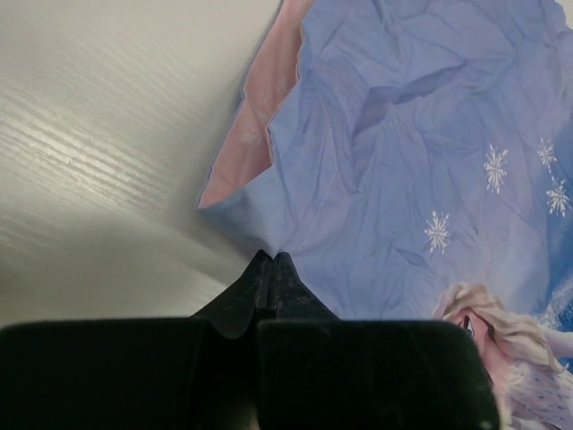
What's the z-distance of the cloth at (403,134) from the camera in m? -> 0.239 m
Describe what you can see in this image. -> A dark gripper reaches in from the bottom, with its tips at the edge of a wrinkled light blue cloth that has white snowflake-like shapes and a pink underside. The cloth lies on a pale, shiny surface, and part of a printed picture with pink and white shapes shows at the lower right.
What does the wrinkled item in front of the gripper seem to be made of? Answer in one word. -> Fabric
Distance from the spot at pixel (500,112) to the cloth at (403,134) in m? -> 0.129 m
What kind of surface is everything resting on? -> It is a smooth, pale surface that reflects some light.
